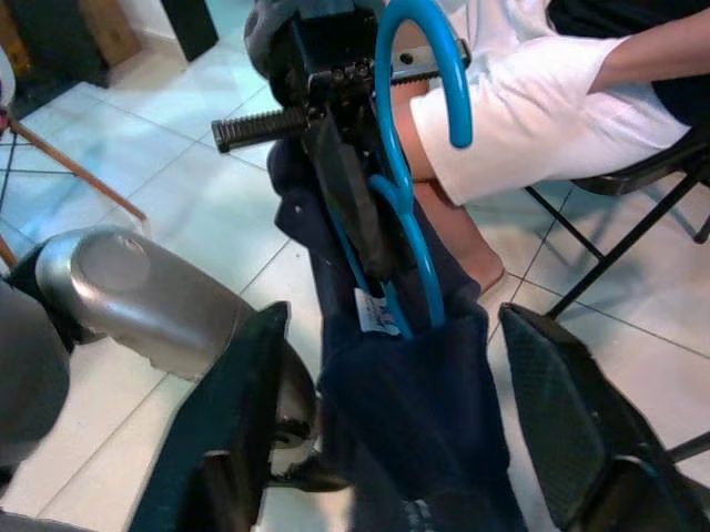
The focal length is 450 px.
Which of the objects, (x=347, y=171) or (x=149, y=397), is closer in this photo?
(x=347, y=171)

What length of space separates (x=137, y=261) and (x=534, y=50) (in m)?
0.557

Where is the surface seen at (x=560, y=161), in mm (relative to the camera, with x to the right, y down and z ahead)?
(287, -136, 628)

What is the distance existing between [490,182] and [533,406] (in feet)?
2.028

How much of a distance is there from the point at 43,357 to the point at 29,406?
0.097 ft

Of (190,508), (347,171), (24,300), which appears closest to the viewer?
(190,508)

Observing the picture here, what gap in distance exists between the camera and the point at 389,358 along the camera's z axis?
14.0 centimetres

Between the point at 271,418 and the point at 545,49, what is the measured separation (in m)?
0.646

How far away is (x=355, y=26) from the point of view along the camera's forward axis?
0.558 ft

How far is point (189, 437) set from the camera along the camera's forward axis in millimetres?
70

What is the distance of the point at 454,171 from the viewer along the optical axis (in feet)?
2.110

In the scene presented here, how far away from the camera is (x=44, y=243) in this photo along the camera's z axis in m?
0.327

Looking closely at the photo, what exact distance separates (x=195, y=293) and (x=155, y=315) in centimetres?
4.2

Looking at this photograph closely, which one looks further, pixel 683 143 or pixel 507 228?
pixel 507 228

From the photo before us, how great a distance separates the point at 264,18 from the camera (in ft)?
0.604

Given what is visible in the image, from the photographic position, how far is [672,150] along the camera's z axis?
595 millimetres

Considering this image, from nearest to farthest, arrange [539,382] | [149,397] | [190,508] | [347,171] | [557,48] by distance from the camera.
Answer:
1. [190,508]
2. [539,382]
3. [347,171]
4. [557,48]
5. [149,397]

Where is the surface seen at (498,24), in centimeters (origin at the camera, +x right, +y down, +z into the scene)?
(20.4, -33.8, 64.4)

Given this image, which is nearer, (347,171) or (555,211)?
(347,171)

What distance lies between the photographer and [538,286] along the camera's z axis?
0.877 m

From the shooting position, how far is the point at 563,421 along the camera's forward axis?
8.0 centimetres

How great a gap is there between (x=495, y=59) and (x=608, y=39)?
141 millimetres

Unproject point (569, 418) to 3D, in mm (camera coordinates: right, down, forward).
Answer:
(37, 29, 78)
